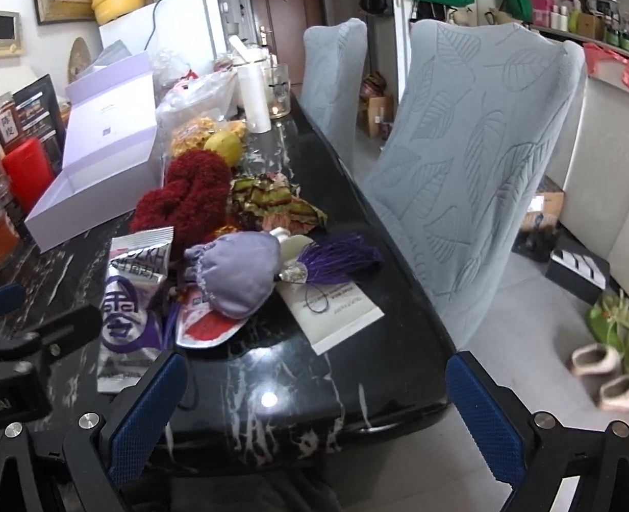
the depth at the red-and-silver packet @ column 206, row 330 (inches)?
Its depth is about 8.0 inches.
Would you say point column 452, row 110 or point column 170, row 358 is farther from the camera?
Point column 452, row 110.
Estimate the true distance between the red-and-silver packet @ column 206, row 330 and point column 481, row 152. Give it in inches.
roughly 17.5 inches
Can you tell how far point column 481, row 152 is from the camera (inches)?
Somewhere near 16.3 inches.
